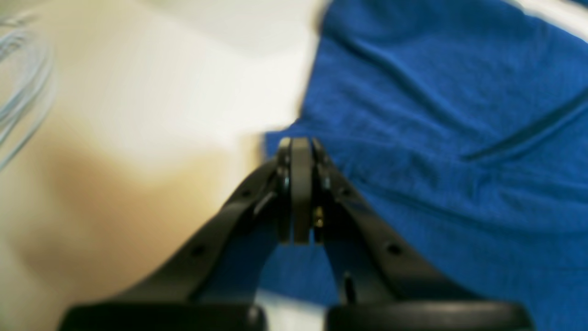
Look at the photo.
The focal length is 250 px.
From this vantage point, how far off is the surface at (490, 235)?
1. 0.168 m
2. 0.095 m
1

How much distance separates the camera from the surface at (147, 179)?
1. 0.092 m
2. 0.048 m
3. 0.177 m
3

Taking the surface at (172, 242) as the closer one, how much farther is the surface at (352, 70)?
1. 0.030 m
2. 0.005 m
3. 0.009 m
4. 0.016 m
1

